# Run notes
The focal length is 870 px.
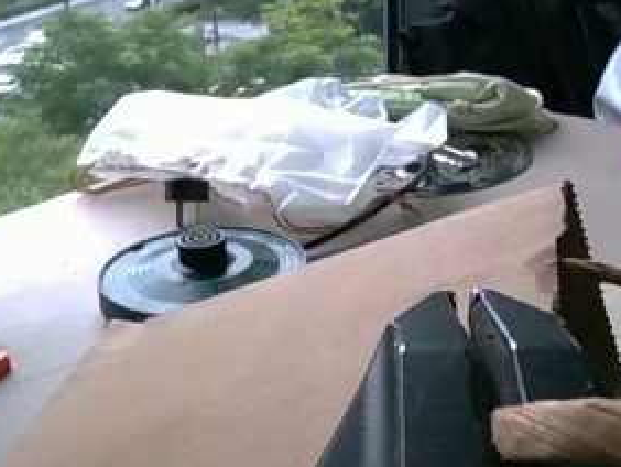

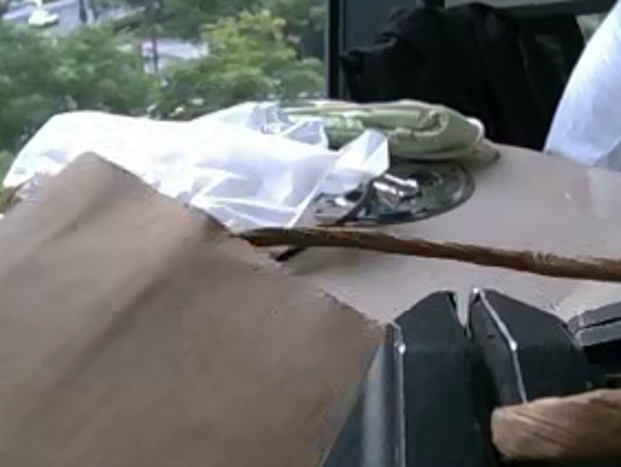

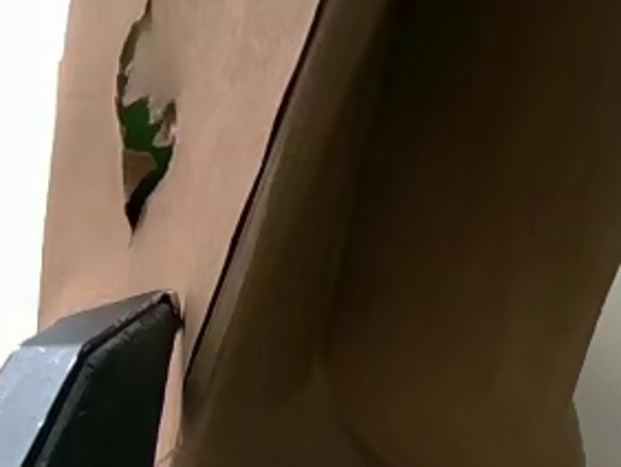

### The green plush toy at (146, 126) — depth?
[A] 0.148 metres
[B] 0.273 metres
A

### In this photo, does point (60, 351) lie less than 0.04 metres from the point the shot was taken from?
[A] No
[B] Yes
A

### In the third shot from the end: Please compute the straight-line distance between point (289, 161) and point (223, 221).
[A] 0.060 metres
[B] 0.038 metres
A

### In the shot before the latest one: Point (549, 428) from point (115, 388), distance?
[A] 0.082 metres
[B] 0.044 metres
A

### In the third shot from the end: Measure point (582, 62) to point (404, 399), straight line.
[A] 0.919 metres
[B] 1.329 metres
A

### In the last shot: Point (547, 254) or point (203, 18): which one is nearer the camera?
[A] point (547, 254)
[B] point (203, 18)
A

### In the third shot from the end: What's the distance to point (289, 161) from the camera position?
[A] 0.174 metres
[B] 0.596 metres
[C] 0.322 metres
B

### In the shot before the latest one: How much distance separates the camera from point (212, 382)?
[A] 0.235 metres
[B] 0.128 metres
B

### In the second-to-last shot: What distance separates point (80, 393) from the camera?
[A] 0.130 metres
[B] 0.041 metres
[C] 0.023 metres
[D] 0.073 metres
A

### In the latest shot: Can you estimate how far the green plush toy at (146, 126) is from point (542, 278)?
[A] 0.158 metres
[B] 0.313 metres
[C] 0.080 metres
C

